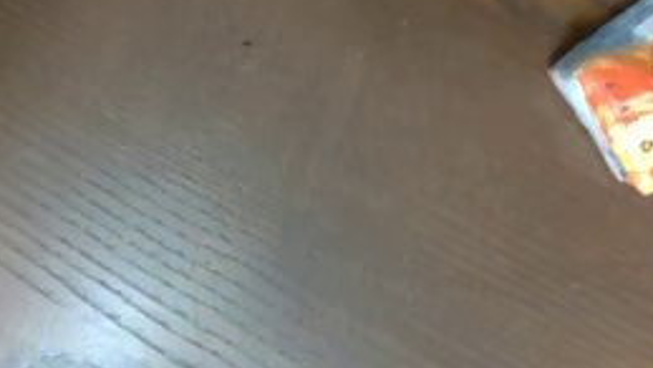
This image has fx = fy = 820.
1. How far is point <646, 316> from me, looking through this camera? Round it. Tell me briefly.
13 in, roughly.
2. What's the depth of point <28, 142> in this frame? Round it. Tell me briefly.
Estimated at 12 in.
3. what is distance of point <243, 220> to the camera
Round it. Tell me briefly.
Depth: 12 in.
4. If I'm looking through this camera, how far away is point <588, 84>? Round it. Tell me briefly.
Looks like 11 in.
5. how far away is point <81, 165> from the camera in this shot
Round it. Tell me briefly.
Roughly 12 in.
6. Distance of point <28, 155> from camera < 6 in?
No
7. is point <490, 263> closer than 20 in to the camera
Yes
